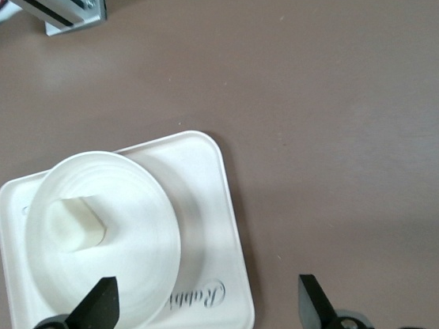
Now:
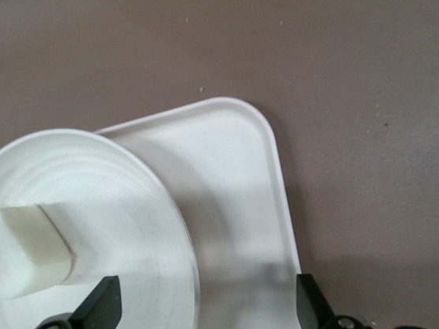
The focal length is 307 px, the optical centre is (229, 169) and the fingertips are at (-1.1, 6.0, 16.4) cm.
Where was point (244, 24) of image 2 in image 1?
[203, 84]
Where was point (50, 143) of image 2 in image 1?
[87, 159]
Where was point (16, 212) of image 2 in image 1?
[69, 201]
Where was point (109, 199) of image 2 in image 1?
[125, 192]
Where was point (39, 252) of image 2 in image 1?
[85, 225]
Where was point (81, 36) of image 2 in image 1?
[101, 87]
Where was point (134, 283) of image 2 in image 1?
[142, 245]
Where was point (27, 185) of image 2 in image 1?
[72, 185]
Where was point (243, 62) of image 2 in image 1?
[204, 107]
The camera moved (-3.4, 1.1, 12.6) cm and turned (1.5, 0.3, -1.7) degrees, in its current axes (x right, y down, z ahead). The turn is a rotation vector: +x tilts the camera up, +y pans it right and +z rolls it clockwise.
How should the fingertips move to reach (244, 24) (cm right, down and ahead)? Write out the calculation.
Match in image 1: (203, 84)
Lens distortion: small
Corrected for the turn = (203, 84) rotated by (-1.5, -0.3, 1.7) degrees = (204, 92)
Parallax in y = 92 - 24 = 68 px
Pixels from centre = 92 - 169 = -77 px
Depth = (focal length × move down - pixels from centre × move ahead) / parallax = (307 × 1.1 - (-77) × 12.6) / 68 = (337.7 - (-970.2)) / 68 = 1307.9 / 68 = 19.2 cm
Right of the camera = (x - centre x) × depth / focal length = (244 - 229) × 19.2 / 307 = 0.9 cm
Down from the camera = (y - centre y) × depth / focal length = (24 - 169) × 19.2 / 307 = -9.1 cm
Offset = (right, down, depth) - fingertips = (0.9, -9.1, 19.2) - (-1.1, 6.0, 16.4) = (2.0, -15.1, 2.8) cm
Would closing now pinch that exact spot? no
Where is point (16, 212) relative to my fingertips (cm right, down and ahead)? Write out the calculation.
Match in image 1: (69, 201)
Lens distortion: small
Corrected for the turn = (69, 201) rotated by (-1.5, -0.3, 1.7) degrees = (65, 204)
Parallax in x = 65 - 16 = 49 px
Pixels from centre = 65 - 229 = -164 px
Depth = (focal length × move right - pixels from centre × move ahead) / parallax = (307 × (-3.4) - (-164) × 12.6) / 49 = (-1043.8 - (-2066.4)) / 49 = 1022.6 / 49 = 20.9 cm
Right of the camera = (x - centre x) × depth / focal length = (16 - 229) × 20.9 / 307 = -14.5 cm
Down from the camera = (y - centre y) × depth / focal length = (212 - 169) × 20.9 / 307 = 2.9 cm
Offset = (right, down, depth) - fingertips = (-14.5, 2.9, 20.9) - (-1.1, 6.0, 16.4) = (-13.4, -3.1, 4.5) cm
Would closing now pinch that exact spot? no
